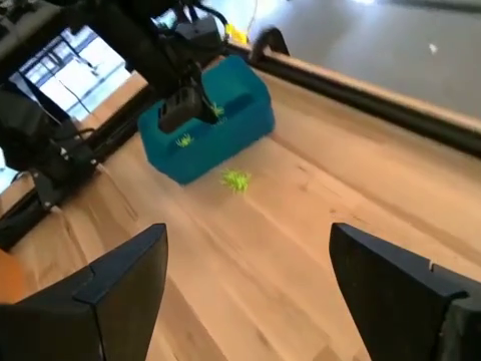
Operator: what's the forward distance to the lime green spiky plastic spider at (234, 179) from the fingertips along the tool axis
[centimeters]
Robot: Roughly 31.9 cm ahead of the tips.
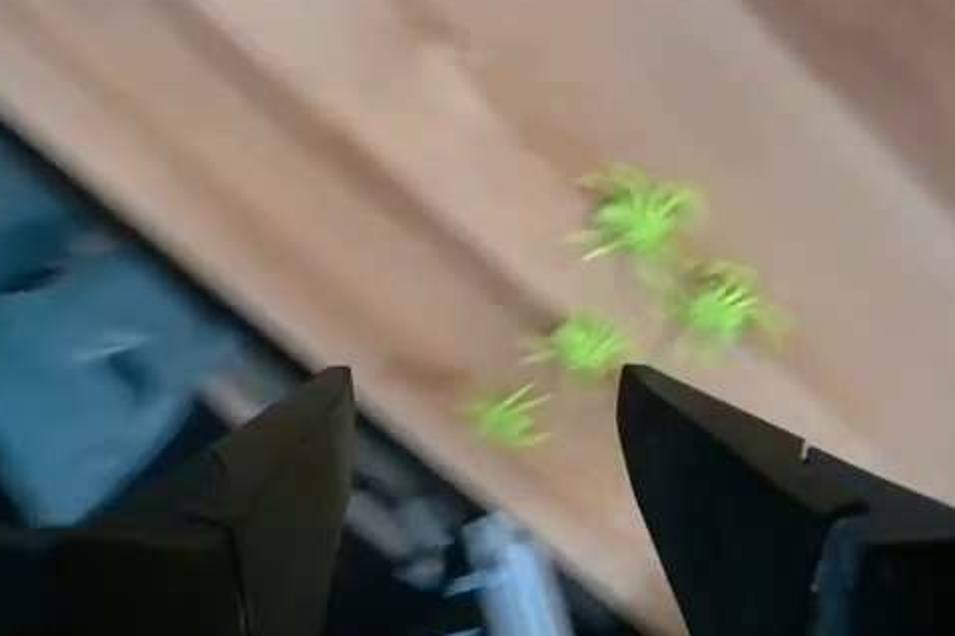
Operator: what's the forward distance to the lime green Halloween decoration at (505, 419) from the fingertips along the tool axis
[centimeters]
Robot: Roughly 9.7 cm ahead of the tips.
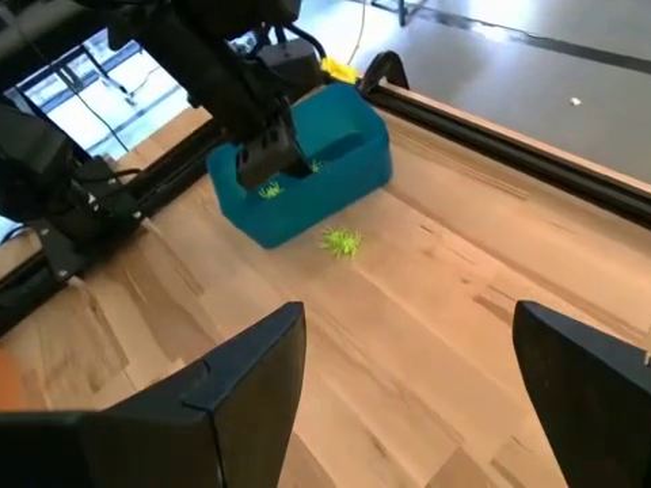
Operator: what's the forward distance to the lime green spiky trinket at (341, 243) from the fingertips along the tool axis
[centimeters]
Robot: Roughly 32.8 cm ahead of the tips.
